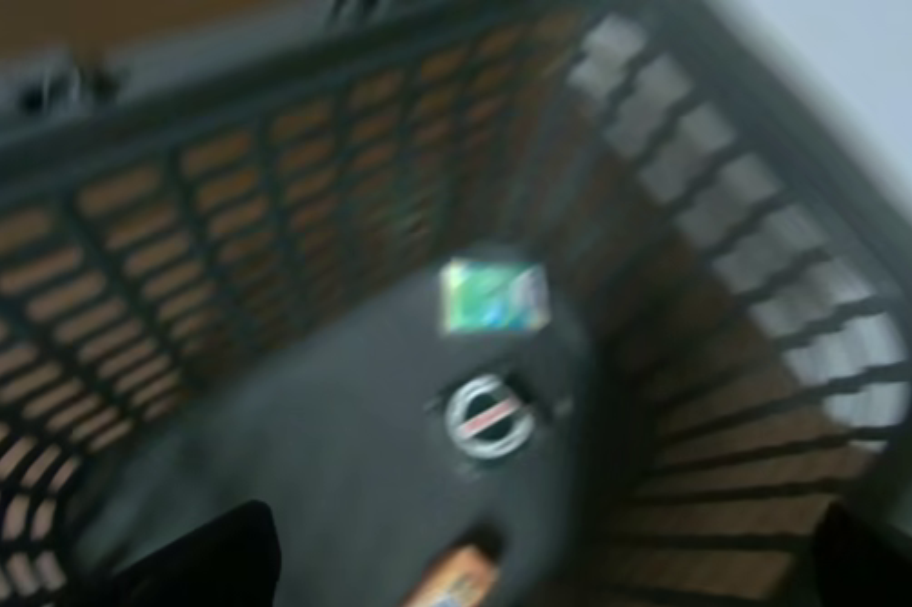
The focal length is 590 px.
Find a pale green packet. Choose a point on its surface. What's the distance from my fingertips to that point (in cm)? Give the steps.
Where the fingertips would meet: at (536, 537), depth ≈ 9.5 cm
Pale green packet: at (495, 298), depth ≈ 44.4 cm
Ahead = object depth - fingertip depth = 44.4 - 9.5 = 34.9 cm
Right of the fingertips ≈ -3.5 cm
Down from the fingertips ≈ -5.6 cm
Total distance = √(ahead² + right² + down²) = √(34.9² + (-3.5)² + (-5.6)²) = 35.5 cm
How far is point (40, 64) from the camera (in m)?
0.18
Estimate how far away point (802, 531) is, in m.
0.26
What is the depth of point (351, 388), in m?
0.41
